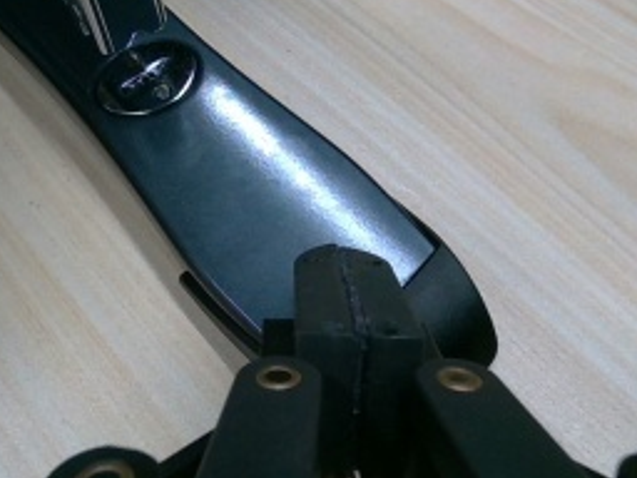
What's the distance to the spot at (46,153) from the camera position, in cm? 14.6 cm
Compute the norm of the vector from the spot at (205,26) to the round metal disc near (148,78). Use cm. 4.2 cm
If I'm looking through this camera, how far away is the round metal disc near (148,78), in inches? 5.4 in
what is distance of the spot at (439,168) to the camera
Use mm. 151 mm
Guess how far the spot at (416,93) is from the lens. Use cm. 16.2 cm
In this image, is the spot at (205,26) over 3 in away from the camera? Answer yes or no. yes
